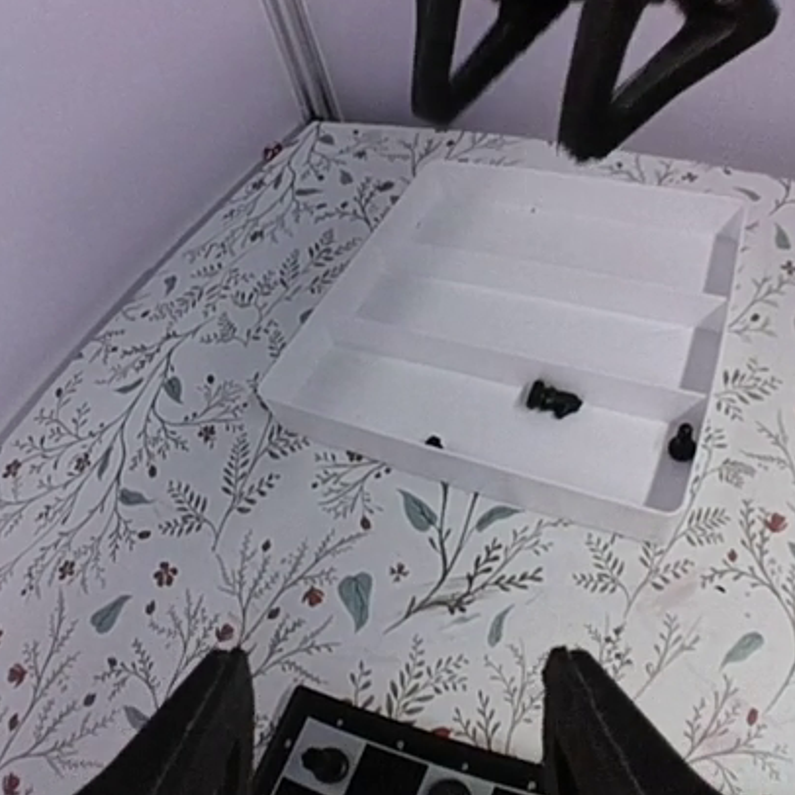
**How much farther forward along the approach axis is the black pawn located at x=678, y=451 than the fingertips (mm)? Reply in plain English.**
Ignoring sideways offset, the black pawn located at x=678, y=451 is ahead of the fingertips along the gripper's axis by 227 mm.

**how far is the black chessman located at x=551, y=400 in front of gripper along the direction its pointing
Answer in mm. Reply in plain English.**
The black chessman located at x=551, y=400 lies ahead of the gripper tips, along the gripper axis, by 276 mm.

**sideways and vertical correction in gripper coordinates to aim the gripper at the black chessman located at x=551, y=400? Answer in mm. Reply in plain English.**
The in-plane displacement from the gripper axis to the black chessman located at x=551, y=400 amounts to 91 mm right and 112 mm down.

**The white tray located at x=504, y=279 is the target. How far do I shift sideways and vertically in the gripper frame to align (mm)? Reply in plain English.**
The in-plane displacement from the gripper axis to the white tray located at x=504, y=279 amounts to 77 mm right and 78 mm down.

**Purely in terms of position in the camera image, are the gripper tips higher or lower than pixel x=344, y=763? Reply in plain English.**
In the camera image, the gripper tips appear higher than pixel x=344, y=763.

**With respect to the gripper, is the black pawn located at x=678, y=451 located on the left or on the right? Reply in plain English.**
In the photo, the black pawn located at x=678, y=451 is found to the right of the gripper.

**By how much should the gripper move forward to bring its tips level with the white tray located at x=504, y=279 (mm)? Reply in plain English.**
Moving straight along its axis, the tool tip reaches the level of the white tray located at x=504, y=279 after 393 mm.

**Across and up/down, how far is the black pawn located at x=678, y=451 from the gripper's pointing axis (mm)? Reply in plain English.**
To center the black pawn located at x=678, y=451 on the tool axis, the gripper moves 157 mm right and 117 mm down.

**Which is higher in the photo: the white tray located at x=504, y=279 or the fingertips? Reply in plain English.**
The white tray located at x=504, y=279 is higher in the photo.

